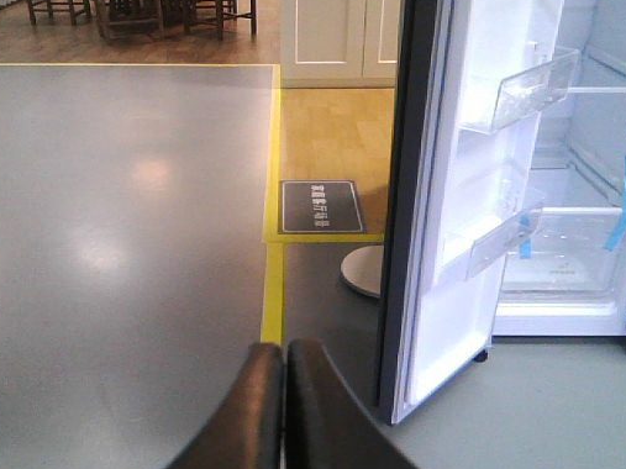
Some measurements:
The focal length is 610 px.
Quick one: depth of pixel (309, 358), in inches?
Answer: The camera is 4 in from pixel (309, 358).
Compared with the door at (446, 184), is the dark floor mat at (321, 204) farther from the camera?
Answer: Yes
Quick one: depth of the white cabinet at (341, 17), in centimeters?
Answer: I'd say 364 cm.
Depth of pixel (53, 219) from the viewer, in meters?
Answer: The depth is 2.14 m.
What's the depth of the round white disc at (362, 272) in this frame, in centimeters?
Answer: Estimated at 179 cm.
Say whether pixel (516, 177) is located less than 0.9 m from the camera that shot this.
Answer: No
